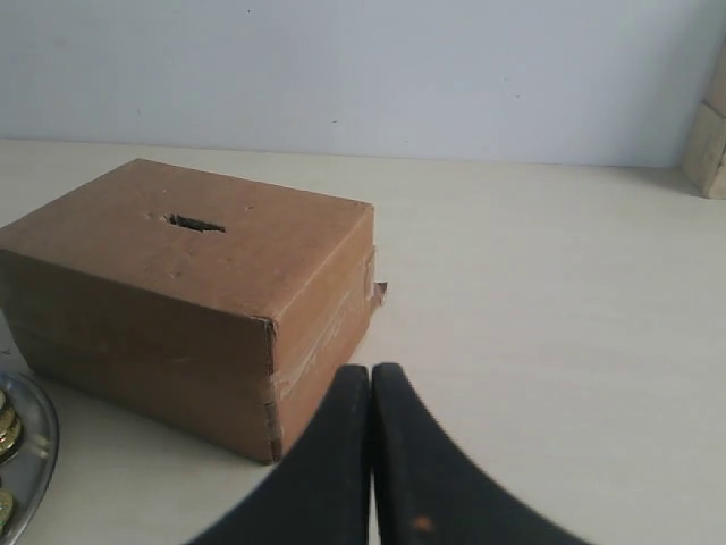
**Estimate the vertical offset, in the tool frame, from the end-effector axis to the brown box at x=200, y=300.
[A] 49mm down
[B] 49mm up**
A

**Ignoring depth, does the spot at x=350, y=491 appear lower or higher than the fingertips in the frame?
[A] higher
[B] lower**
B

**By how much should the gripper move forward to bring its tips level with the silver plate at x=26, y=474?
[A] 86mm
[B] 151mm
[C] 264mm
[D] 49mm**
B

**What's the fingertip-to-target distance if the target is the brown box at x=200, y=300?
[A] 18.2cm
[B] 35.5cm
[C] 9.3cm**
A

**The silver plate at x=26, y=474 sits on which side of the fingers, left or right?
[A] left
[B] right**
A

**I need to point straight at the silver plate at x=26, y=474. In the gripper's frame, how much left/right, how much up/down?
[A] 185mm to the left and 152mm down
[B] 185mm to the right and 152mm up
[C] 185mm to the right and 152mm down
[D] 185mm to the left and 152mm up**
A

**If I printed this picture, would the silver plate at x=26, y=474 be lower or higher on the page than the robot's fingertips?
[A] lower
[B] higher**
A

